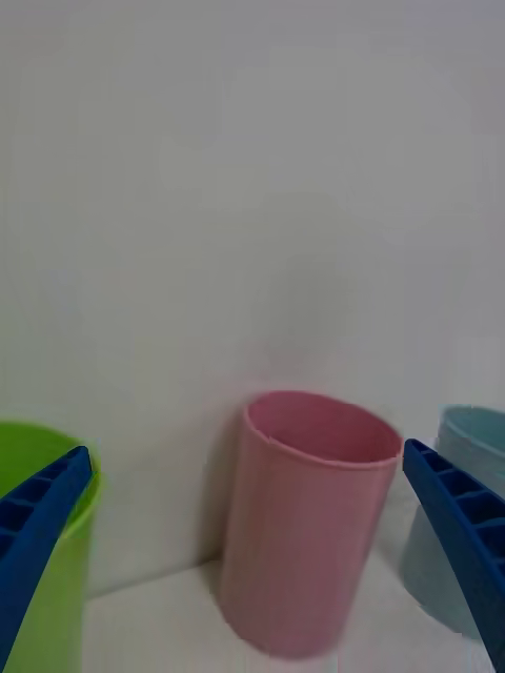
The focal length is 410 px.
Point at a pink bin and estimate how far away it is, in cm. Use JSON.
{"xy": [300, 526], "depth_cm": 36.0}
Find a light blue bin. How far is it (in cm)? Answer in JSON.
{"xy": [440, 573], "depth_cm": 46.8}
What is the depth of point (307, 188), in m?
0.43
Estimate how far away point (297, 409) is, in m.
0.49
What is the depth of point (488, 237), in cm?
58.7
